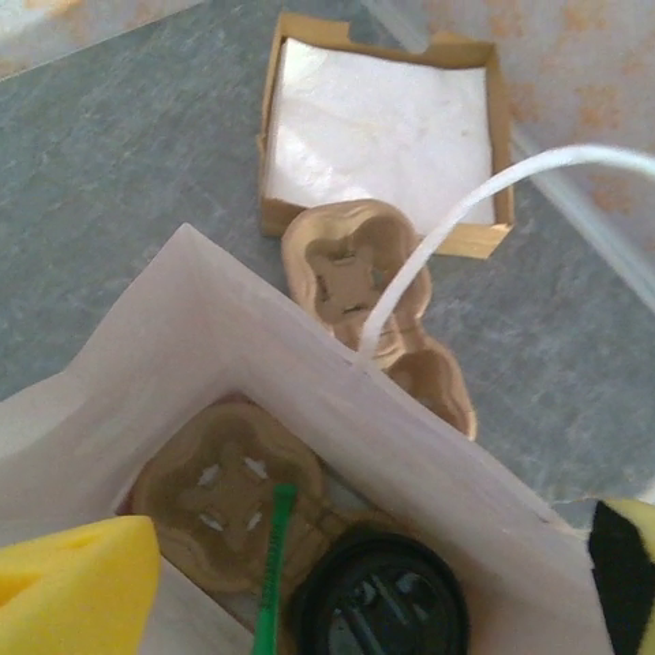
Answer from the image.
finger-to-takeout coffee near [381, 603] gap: 19.6 cm
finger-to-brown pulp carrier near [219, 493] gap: 31.3 cm
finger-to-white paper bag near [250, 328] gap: 12.5 cm
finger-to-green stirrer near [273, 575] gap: 26.6 cm
